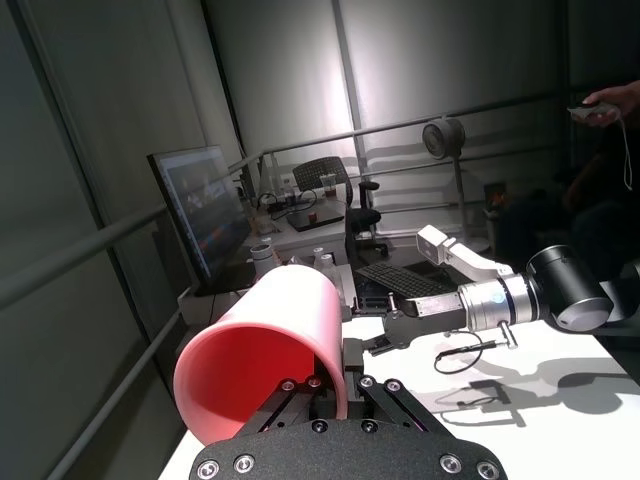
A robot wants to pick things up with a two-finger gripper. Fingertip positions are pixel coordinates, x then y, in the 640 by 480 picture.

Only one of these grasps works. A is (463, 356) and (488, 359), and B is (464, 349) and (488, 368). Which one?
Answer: B

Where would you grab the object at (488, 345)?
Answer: [[444, 362], [507, 353]]

